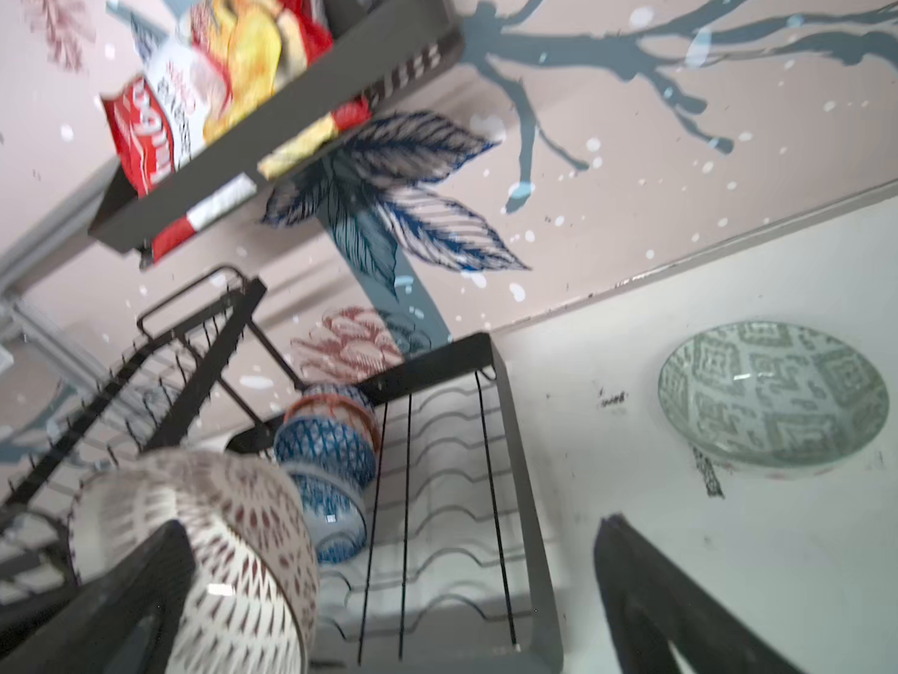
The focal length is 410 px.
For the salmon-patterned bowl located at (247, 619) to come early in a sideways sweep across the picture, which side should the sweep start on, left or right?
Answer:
Left.
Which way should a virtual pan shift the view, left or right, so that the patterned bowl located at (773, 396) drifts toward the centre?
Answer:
Right.
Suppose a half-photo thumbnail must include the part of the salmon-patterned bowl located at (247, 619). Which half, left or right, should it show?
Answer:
Left.
